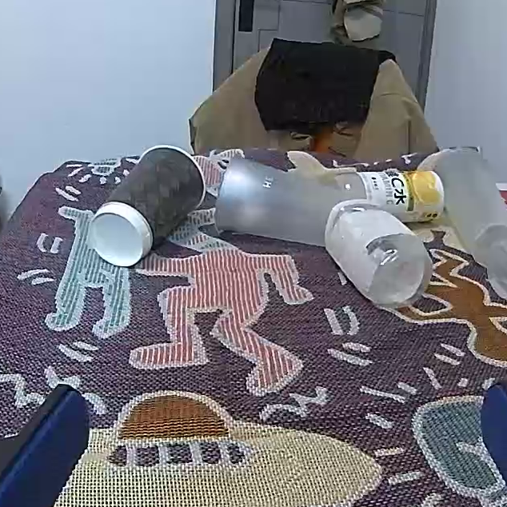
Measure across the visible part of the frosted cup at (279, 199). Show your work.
Physical size ≈ 7.1 cm
Opposite edges: (269, 237), (287, 171)
Size in pixels = sqrt((287 - 269)^2 + (237 - 171)^2) = 68 px
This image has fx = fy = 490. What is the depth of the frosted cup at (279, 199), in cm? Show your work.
Distance from the camera = focal length * physical size / size in pixels = 490 * 7.1 / 68 = 51.2 cm
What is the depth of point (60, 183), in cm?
57.0
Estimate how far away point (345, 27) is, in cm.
168.5
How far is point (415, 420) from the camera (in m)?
0.307
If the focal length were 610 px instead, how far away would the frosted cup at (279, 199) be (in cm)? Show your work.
Distance from the camera = focal length * physical size / size in pixels = 610 * 7.1 / 68 = 63.7 cm
